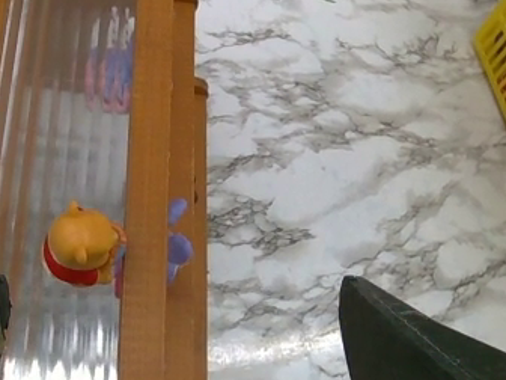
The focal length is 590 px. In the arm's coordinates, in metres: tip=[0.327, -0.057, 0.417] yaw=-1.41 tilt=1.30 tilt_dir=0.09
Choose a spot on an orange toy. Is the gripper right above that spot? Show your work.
Orange toy: at (83, 242)
Where the gripper would land: (124, 363)
Offset right in the image ≈ -0.022 m
Offset up in the image ≈ 0.036 m
Image right, in the arm's axes = (cos(yaw), sin(yaw)) = (cos(-1.41), sin(-1.41)) = (0.160, -0.987)
Image up, in the arm's axes = (-sin(yaw), cos(yaw)) = (0.987, 0.160)
Move = offset right × image right + offset up × image up = -0.022 × (0.160, -0.987) + 0.036 × (0.987, 0.160) = (0.032, 0.027) m
Target = tip + move = (0.327, -0.057) + (0.032, 0.027) = (0.359, -0.030) m
Distance to move = √(0.032² + 0.027²) = 0.042 m
Lined up (within 0.02 m)? 0.042 ≥ 0.02, so no
